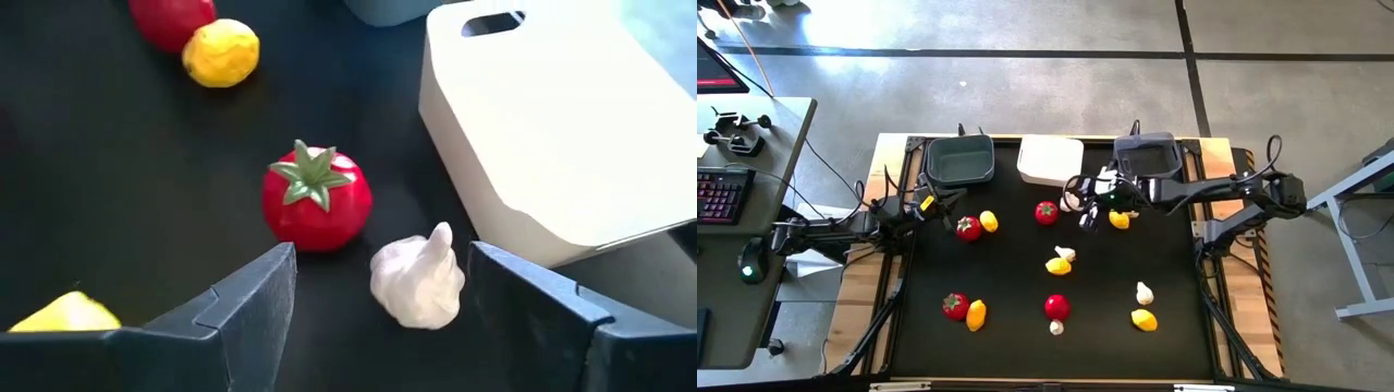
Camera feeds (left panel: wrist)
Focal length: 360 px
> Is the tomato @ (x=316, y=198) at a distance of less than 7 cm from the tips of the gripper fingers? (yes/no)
no
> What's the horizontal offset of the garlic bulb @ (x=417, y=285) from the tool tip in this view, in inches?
It's 0.9 in to the right.
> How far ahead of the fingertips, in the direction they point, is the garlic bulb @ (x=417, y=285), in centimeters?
7.2 cm along the approach axis.
